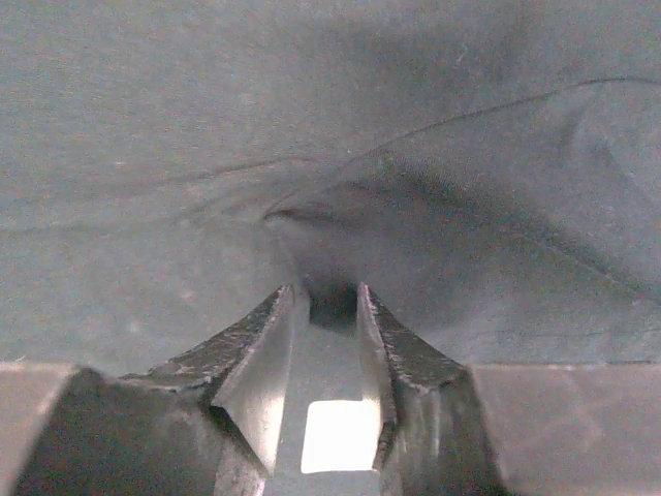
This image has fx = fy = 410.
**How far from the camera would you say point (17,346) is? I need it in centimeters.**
16.0 centimeters.

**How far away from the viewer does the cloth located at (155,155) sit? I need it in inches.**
5.4 inches.

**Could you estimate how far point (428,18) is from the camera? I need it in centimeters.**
13.3 centimeters.

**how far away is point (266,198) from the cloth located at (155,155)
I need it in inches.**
1.6 inches.

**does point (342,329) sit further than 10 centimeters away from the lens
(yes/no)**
Yes.

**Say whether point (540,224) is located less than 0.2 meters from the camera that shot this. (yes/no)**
Yes.

